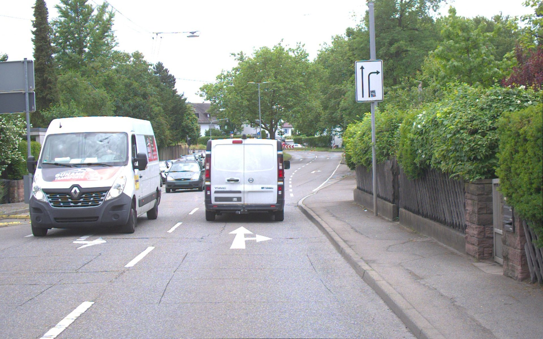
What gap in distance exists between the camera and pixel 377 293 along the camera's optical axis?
1035 centimetres

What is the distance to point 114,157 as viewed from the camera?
1994 centimetres

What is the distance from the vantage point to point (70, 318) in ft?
29.1

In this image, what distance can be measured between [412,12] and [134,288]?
164ft

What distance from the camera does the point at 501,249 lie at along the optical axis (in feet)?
39.2

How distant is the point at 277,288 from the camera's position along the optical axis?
431 inches

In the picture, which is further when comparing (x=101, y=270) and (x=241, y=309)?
(x=101, y=270)

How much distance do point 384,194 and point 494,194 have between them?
10790 millimetres

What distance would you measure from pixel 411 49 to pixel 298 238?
44.8 meters

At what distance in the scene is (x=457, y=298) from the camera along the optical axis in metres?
9.39

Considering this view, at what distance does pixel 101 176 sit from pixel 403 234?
20.5ft

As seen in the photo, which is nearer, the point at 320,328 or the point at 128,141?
the point at 320,328

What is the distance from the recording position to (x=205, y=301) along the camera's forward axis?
1001 cm

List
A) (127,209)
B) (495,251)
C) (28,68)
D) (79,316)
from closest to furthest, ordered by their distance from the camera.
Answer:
(79,316)
(495,251)
(127,209)
(28,68)

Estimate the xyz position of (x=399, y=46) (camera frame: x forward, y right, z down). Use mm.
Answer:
(58215, 7786, -7142)

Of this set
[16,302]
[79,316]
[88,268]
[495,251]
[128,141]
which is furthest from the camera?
[128,141]

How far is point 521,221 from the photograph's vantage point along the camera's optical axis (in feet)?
33.3

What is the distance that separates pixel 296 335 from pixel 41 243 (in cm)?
1001

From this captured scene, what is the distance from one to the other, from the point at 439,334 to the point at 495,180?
479 centimetres

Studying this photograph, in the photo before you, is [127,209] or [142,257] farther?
[127,209]

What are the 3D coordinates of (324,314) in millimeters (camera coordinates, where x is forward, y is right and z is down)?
(9131, 519, 1390)

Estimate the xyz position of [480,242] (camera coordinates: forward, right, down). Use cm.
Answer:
(1226, 266, 96)

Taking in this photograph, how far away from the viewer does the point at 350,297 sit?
1014 centimetres
